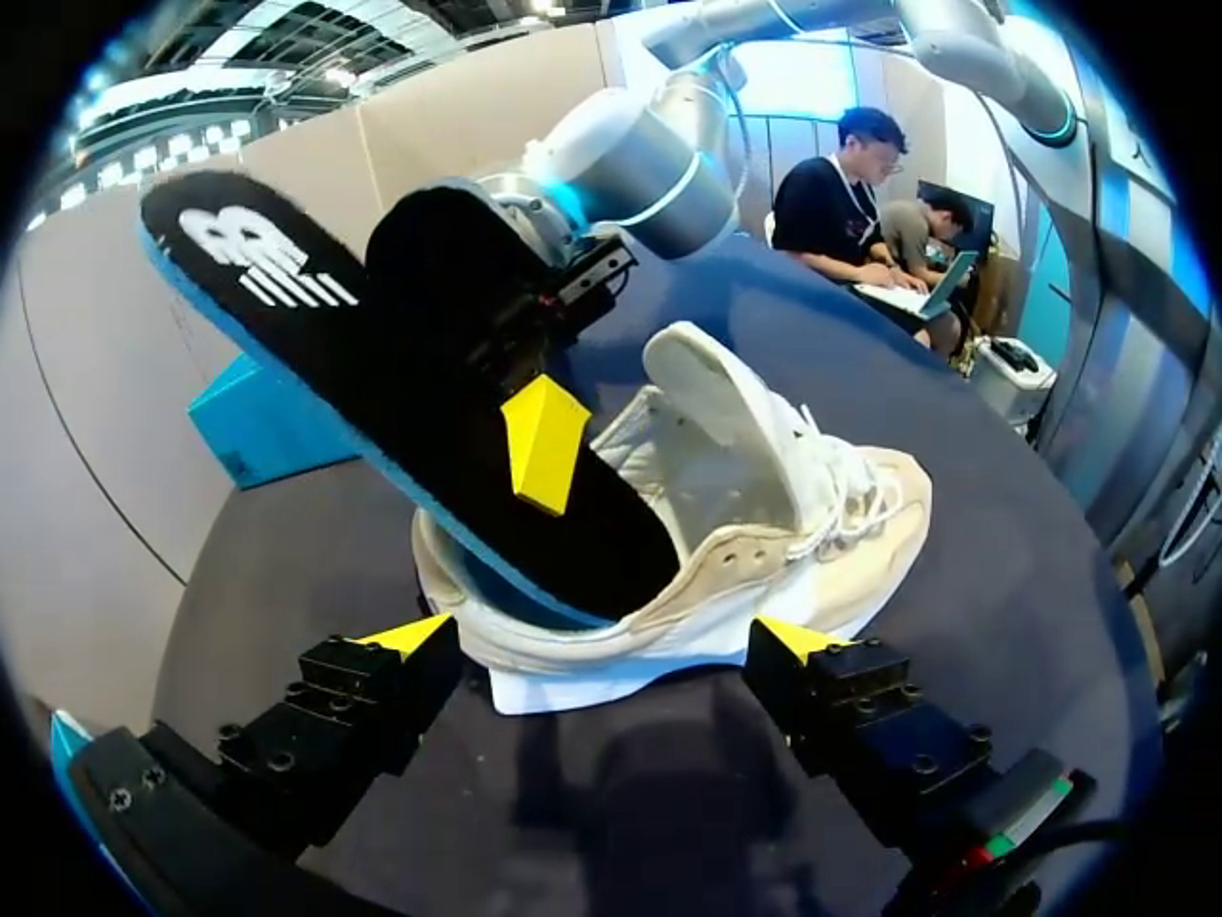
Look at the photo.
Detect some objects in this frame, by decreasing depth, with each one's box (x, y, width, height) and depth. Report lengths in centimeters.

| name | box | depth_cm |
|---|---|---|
| laptop | [853, 252, 125, 69] | 83.7 |
| white sneaker | [412, 323, 520, 391] | 14.4 |

